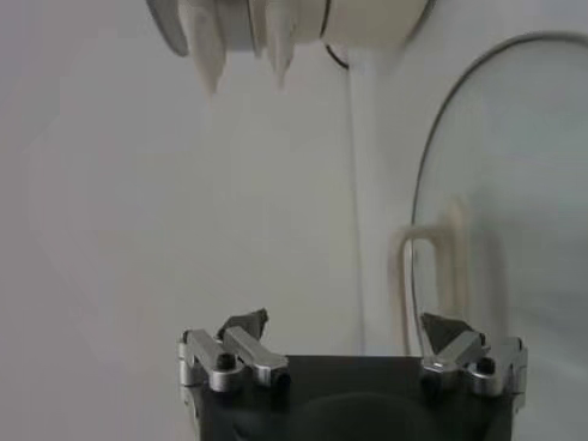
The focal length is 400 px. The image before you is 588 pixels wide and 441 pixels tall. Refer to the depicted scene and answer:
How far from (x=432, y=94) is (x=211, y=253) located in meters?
0.419

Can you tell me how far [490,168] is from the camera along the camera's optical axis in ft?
0.831

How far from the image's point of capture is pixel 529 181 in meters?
0.214

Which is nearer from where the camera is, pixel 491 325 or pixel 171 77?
pixel 491 325

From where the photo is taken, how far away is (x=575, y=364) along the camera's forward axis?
0.187 m

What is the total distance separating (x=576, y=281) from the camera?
18.3cm

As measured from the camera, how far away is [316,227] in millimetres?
637

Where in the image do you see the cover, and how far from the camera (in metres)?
(569, 215), 0.186 metres

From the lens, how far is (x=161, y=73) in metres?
0.646

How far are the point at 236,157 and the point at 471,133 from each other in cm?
42.9

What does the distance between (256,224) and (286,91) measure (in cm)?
22.3

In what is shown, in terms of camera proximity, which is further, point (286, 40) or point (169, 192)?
point (169, 192)

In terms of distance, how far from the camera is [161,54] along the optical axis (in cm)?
64.8

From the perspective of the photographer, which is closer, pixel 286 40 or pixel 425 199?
pixel 286 40

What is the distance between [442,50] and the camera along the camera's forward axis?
310mm

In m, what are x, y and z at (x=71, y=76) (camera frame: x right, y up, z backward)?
(-0.345, 0.225, -0.644)

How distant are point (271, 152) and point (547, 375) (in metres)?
0.510

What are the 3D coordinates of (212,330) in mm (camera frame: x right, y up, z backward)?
(-124, -169, -621)
